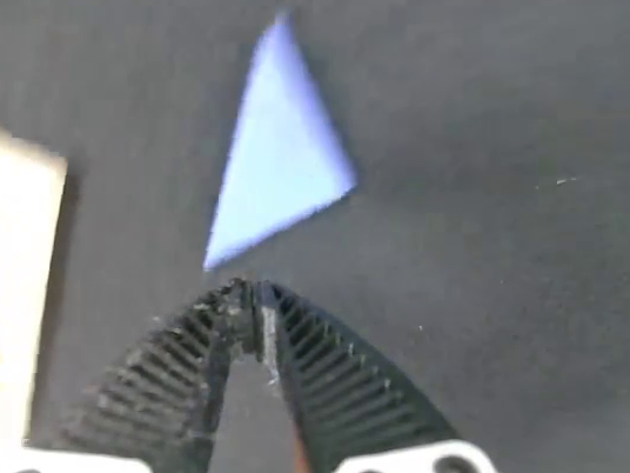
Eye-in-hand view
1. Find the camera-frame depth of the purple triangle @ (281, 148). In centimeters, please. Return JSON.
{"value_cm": 14.8}
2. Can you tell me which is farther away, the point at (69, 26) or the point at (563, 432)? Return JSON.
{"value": "point at (563, 432)"}
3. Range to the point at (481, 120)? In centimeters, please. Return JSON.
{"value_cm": 14.6}
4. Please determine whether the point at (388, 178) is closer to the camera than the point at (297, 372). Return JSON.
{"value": false}
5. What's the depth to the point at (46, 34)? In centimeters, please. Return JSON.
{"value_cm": 13.3}
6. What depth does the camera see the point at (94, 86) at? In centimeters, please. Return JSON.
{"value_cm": 13.9}
